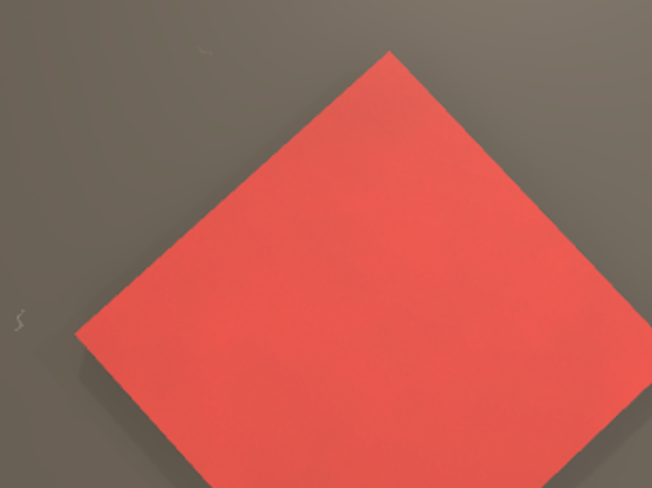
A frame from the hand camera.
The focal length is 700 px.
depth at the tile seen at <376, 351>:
0.16 meters.
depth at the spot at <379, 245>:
0.17 meters.
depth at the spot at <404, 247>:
0.16 meters.
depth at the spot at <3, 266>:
0.19 meters.
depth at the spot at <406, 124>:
0.17 meters.
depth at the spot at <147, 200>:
0.18 meters.
